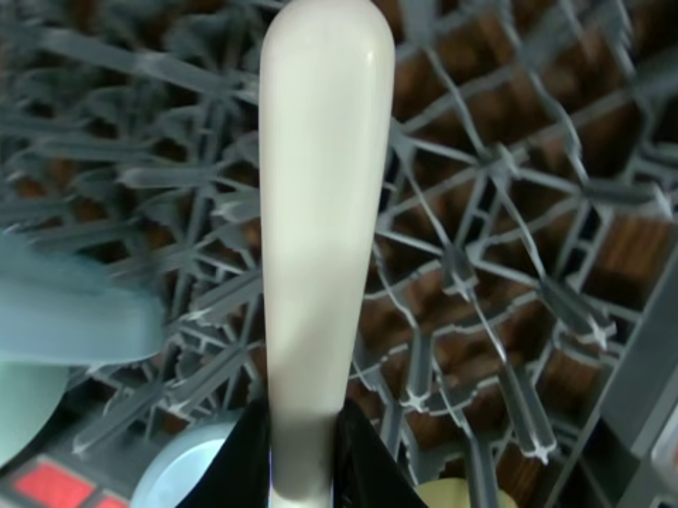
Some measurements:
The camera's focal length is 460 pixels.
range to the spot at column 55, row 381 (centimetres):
27.6
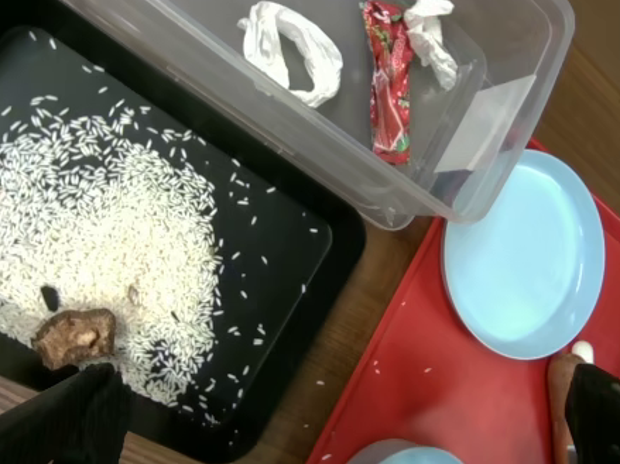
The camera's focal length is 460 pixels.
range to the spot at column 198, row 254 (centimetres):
31.9
